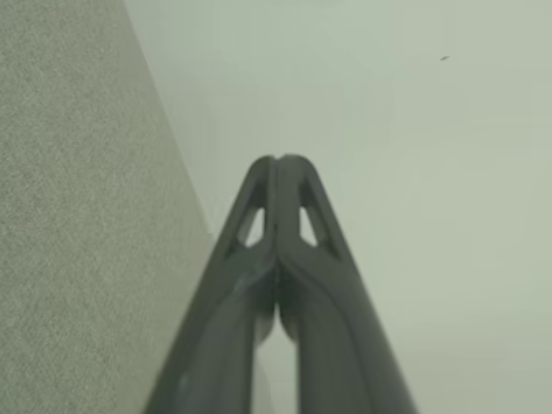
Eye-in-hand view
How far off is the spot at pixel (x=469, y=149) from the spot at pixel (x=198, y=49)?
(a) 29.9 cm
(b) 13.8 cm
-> a
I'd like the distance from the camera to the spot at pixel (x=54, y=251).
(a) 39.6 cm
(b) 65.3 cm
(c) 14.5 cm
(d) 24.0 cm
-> d
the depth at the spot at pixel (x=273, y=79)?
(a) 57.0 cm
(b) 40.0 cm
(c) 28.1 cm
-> a
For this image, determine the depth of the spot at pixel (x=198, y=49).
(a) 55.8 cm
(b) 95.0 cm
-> a
